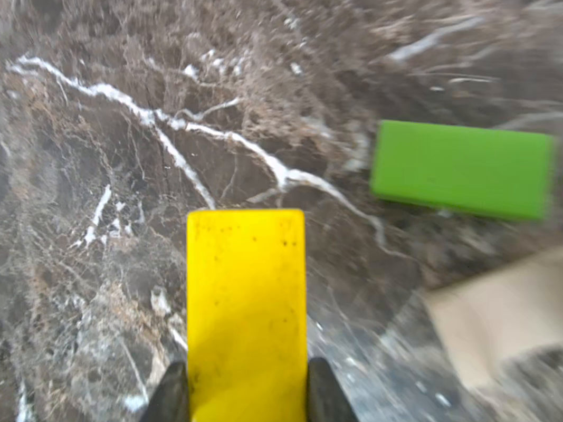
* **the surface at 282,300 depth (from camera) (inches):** 3
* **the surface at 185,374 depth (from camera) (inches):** 4
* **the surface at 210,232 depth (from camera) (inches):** 3
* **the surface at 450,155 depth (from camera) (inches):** 6
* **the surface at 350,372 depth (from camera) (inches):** 7
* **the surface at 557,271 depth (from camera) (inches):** 6
